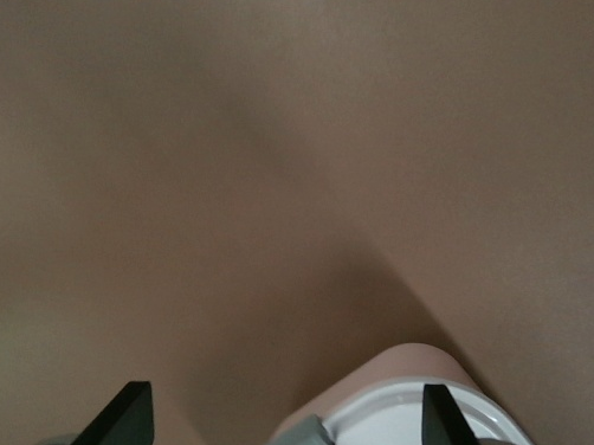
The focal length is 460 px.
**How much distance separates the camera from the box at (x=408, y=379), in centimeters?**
Approximately 25.3 cm.

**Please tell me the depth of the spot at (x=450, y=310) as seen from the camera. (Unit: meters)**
Approximately 0.384 m.

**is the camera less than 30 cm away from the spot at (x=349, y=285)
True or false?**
False.

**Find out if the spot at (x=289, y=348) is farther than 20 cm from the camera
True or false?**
True.

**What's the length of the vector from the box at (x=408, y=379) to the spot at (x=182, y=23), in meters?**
Approximately 0.349 m.

